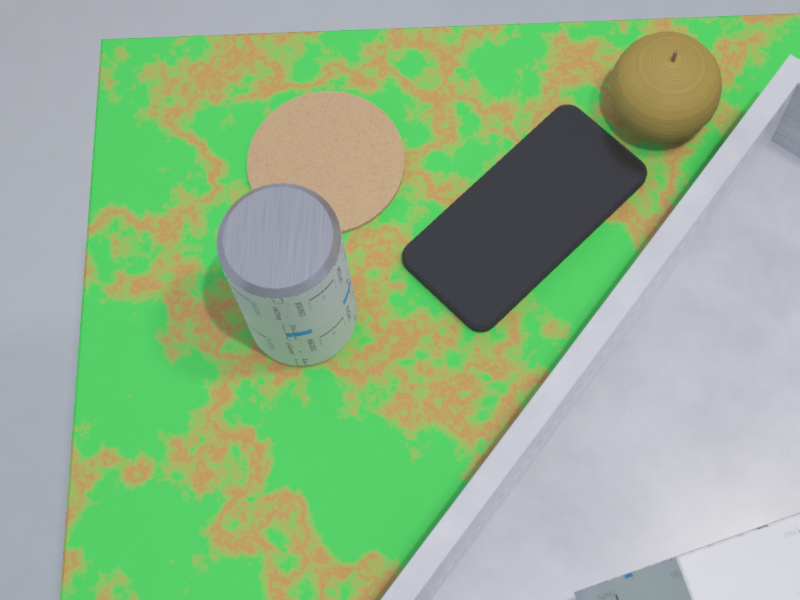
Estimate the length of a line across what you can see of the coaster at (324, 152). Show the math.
Real size: about 10.0 cm
Opposite edges: (263, 122), (398, 188)
Size in pixels = sqrt((398 - 263)^2 + (188 - 122)^2) = 150 px
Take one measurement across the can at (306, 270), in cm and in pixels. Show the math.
Real size: about 6.4 cm
Opposite edges: (231, 287), (347, 262)
Size in pixels = sqrt((347 - 231)^2 + (287 - 262)^2) = 119 px
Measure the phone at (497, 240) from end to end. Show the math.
Real size: about 15.3 cm
Opposite edges: (437, 298), (609, 134)
Size in pixels = sqrt((609 - 437)^2 + (298 - 134)^2) = 238 px
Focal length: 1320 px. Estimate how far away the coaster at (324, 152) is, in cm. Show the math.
Distance = focal length * real size / size in pixels = 1320 * 10.0 / 150 = 88.0 cm
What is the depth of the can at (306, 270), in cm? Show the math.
Distance = focal length * real size / size in pixels = 1320 * 6.4 / 119 = 71.0 cm
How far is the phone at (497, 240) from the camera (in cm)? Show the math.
Distance = focal length * real size / size in pixels = 1320 * 15.3 / 238 = 84.9 cm
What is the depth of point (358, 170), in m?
0.832
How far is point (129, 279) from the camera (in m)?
0.817
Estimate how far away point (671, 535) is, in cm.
74.4
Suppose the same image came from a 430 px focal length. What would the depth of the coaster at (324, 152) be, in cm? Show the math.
Distance = focal length * real size / size in pixels = 430 * 10.0 / 150 = 28.7 cm
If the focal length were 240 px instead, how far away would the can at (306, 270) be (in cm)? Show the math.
Distance = focal length * real size / size in pixels = 240 * 6.4 / 119 = 12.9 cm
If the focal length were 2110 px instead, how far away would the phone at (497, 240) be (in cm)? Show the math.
Distance = focal length * real size / size in pixels = 2110 * 15.3 / 238 = 135.6 cm
